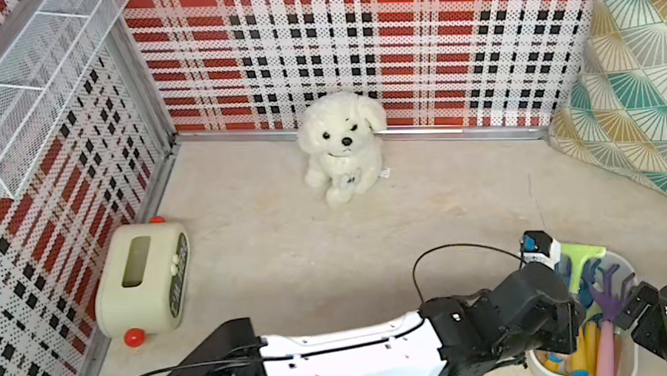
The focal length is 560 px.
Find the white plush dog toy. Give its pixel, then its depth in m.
(339, 136), 0.995 m
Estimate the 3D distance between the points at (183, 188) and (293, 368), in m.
0.801
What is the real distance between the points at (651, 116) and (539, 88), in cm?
29.8
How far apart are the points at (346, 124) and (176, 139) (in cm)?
50.5
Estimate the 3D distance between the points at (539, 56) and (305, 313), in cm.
68.5
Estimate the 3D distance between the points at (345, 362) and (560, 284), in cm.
25.2
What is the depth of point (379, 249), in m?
1.070
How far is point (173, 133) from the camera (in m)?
1.285
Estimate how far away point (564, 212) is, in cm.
111.9
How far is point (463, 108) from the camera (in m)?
1.267
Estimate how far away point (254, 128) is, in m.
1.289
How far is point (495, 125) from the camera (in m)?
1.289
